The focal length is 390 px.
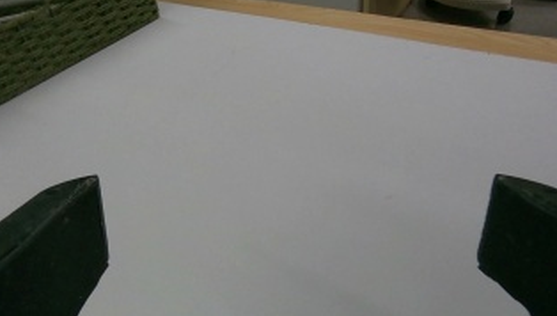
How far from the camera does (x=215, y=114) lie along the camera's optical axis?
35.4cm

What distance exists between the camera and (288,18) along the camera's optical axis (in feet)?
1.665

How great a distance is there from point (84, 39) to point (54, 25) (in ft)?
0.128

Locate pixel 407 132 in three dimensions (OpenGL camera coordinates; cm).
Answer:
(10.1, 2.0, -31.0)

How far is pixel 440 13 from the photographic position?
1.785 metres

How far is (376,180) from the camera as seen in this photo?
27.6 cm

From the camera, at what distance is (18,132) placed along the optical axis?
0.366 metres

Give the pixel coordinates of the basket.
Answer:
(15, 23)

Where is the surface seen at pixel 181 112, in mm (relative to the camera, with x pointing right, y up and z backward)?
(-92, 43, -363)

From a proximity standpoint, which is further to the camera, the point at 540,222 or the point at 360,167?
the point at 360,167

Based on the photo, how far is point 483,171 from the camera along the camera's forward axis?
0.893 feet

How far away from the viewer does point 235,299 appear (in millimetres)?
217

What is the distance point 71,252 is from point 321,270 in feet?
0.567

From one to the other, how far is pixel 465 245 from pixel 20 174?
0.344m

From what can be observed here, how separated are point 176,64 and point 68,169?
178 mm

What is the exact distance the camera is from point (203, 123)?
0.346 m

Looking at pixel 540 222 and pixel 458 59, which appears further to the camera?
pixel 458 59

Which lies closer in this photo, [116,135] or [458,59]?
[116,135]
